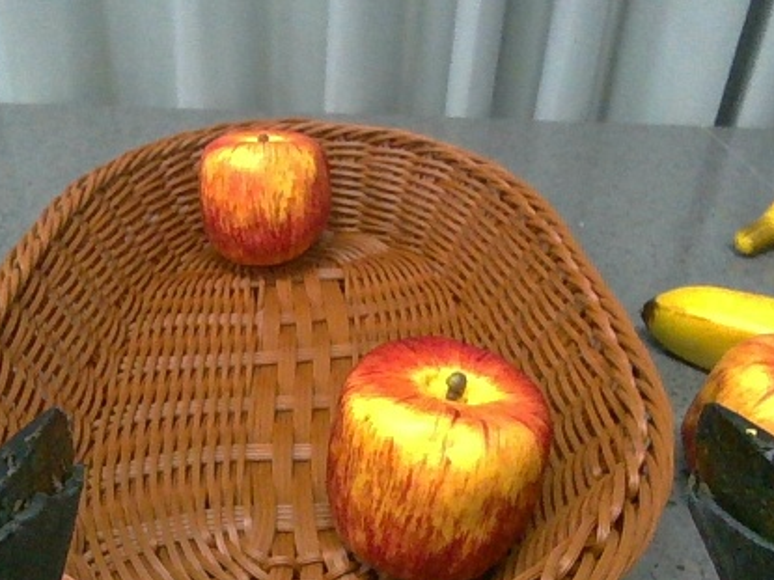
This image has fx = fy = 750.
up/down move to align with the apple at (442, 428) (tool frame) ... down: 7 centimeters
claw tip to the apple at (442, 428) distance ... 11 centimeters
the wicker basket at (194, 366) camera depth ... 33 centimeters
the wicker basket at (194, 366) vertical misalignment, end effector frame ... down: 14 centimeters
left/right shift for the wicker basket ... left: 6 centimeters
